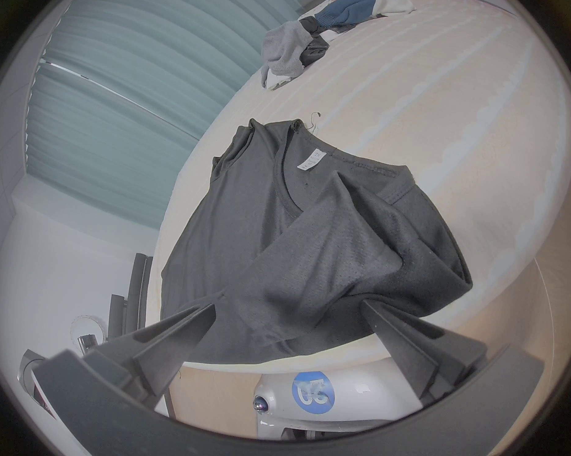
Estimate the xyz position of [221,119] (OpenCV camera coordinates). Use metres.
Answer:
(-0.359, -0.613, 0.749)

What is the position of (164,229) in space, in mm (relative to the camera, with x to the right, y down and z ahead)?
(-693, 10, 775)

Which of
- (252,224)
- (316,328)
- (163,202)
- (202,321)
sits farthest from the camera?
(163,202)

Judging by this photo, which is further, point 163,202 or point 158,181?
point 163,202

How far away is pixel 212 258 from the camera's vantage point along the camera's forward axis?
241mm

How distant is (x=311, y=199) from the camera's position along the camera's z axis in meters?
0.152

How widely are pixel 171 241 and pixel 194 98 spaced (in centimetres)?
134.1

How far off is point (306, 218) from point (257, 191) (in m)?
0.126

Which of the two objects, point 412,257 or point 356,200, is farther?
point 356,200

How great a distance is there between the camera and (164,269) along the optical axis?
45.7cm

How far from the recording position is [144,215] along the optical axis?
1820mm

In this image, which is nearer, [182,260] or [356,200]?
[356,200]

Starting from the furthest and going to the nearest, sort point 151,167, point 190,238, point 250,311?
1. point 151,167
2. point 190,238
3. point 250,311

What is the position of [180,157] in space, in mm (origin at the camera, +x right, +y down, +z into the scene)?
(-1121, -743, 1413)

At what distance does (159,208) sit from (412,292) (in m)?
2.545

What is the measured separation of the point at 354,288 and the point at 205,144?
97.4cm

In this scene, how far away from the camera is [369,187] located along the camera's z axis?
114 mm

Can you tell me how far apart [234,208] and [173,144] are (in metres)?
1.684

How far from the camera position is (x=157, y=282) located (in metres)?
0.548

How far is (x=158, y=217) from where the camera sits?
6.369 ft

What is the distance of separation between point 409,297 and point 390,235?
0.131 ft

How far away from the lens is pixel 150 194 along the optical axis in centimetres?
161.7

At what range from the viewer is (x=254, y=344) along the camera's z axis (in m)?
0.131
